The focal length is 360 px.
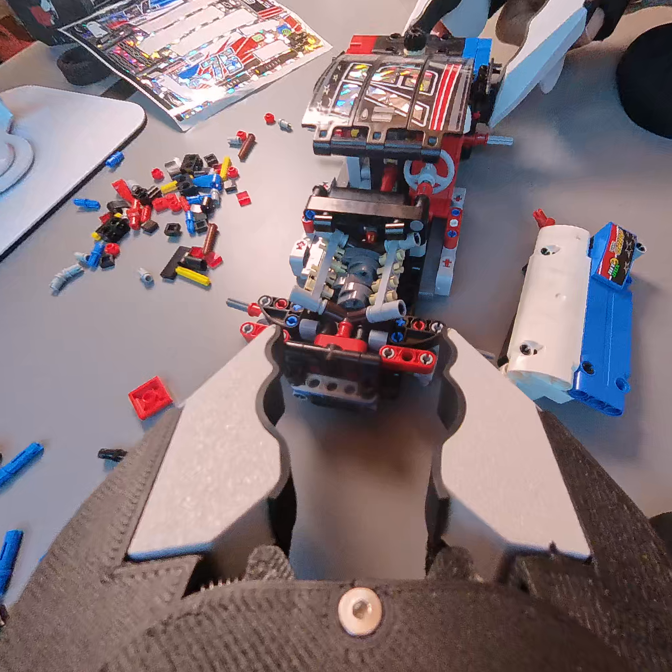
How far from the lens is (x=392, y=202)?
0.17 meters

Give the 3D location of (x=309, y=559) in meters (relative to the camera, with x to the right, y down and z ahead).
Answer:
(-0.010, 0.089, 0.139)

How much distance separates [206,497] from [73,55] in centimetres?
47.6

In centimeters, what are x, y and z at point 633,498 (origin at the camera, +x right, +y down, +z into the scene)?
(12.0, 6.5, 13.2)

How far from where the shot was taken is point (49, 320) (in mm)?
224

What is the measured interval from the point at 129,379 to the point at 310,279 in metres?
0.11

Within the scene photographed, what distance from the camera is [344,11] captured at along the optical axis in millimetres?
387

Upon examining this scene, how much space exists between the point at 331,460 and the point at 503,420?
3.64 inches

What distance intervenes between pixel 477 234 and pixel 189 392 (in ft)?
0.60

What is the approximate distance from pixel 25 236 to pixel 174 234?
4.22 inches

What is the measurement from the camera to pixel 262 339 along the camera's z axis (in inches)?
4.82

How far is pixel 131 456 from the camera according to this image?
80mm

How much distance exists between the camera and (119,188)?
0.27m

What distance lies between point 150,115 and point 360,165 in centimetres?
24.6

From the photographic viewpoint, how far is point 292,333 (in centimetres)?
15.8

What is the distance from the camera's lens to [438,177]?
16.9cm

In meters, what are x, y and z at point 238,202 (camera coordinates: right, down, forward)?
(-0.065, -0.088, 0.258)

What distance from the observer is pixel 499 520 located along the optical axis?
62mm
